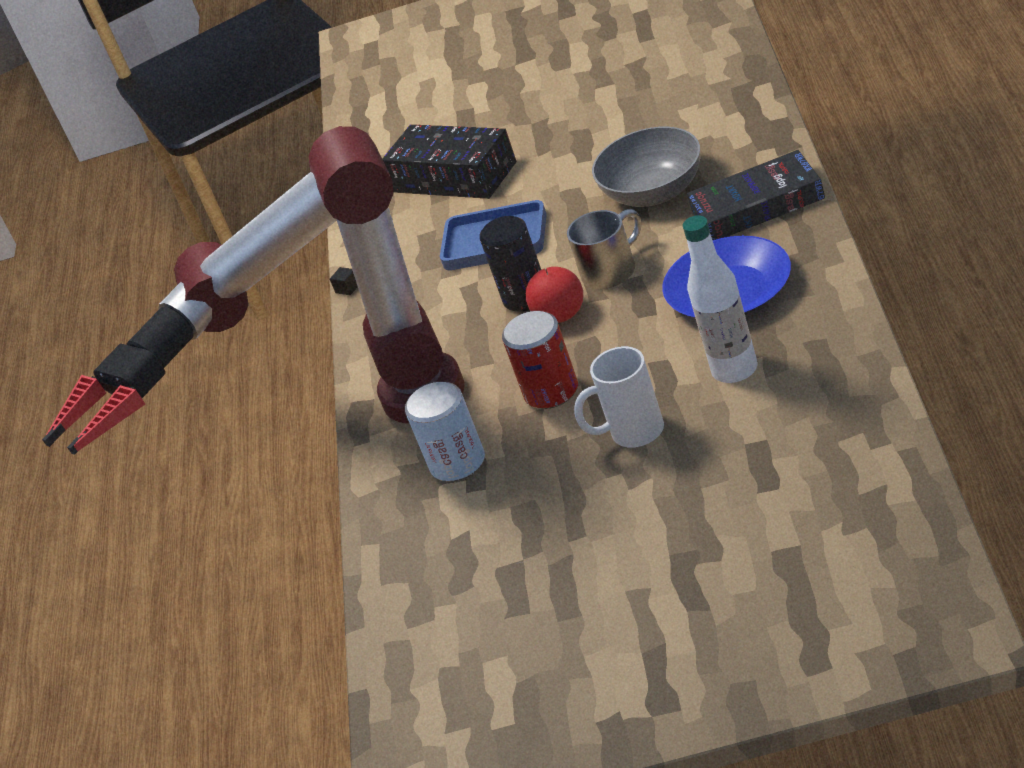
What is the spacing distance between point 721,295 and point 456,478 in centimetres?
40.5

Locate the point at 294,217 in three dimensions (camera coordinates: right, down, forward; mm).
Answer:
(-272, -208, 2456)

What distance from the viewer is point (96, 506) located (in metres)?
3.872

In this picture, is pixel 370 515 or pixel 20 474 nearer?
pixel 370 515

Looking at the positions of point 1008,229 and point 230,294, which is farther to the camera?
point 1008,229

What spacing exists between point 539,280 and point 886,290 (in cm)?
125.2

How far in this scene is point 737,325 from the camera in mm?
2428

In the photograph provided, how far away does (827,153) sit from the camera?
13.399 ft

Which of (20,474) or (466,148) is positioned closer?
(466,148)

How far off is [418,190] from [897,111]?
58.85 inches

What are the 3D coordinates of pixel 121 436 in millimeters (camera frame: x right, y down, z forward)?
(-800, 107, 4025)

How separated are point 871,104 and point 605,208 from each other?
150.7 centimetres

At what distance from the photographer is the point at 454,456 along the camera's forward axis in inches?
96.58

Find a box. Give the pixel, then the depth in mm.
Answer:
[757,195], 2707 mm

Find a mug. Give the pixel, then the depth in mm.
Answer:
(603,247), 2657 mm

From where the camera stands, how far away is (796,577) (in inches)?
86.45

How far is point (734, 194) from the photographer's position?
2724 millimetres

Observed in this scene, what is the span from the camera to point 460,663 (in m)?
2.240

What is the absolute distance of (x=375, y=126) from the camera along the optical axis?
3208 mm
